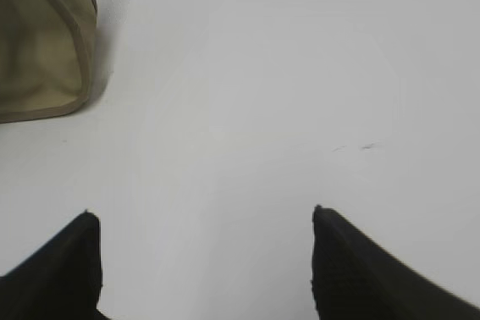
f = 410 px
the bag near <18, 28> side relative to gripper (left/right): left
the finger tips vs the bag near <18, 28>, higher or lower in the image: lower
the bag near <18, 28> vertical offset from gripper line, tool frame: 2.3 cm up
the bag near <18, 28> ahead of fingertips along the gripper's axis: 29.3 cm
